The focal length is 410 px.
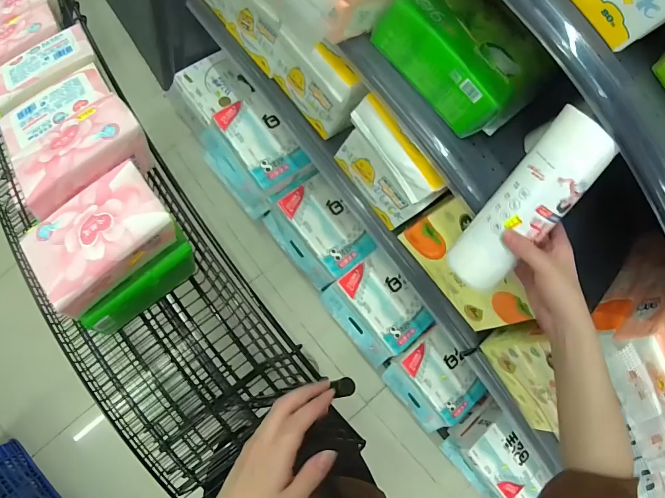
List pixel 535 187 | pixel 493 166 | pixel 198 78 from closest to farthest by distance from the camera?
pixel 535 187 → pixel 493 166 → pixel 198 78

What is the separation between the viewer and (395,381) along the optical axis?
1.299 metres

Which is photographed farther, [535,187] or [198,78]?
[198,78]

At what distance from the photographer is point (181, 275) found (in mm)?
461

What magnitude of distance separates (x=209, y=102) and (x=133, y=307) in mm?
1040

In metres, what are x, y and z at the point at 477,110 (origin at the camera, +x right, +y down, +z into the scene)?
(0.201, -0.197, 0.521)

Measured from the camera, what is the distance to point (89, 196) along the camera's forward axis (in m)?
0.324

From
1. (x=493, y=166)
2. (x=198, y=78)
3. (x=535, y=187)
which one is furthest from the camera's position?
(x=198, y=78)

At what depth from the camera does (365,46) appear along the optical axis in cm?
58.8

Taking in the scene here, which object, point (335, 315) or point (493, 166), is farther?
point (335, 315)

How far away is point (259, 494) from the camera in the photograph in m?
0.297

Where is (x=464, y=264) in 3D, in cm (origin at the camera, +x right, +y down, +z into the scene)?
(15.8, 1.7, 47.0)

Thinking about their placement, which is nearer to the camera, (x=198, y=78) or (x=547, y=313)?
(x=547, y=313)

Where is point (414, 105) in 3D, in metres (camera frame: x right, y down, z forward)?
(0.124, -0.224, 0.594)

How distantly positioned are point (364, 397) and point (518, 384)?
2.434 feet

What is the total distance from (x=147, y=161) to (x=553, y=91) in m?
0.637

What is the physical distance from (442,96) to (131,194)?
1.454 feet

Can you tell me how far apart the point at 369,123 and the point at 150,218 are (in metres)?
0.460

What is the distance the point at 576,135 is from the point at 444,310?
62.8 cm

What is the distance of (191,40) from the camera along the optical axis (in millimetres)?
1212

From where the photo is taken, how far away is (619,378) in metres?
0.481

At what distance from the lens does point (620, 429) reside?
0.324 m

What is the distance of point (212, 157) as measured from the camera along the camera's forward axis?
124.5cm
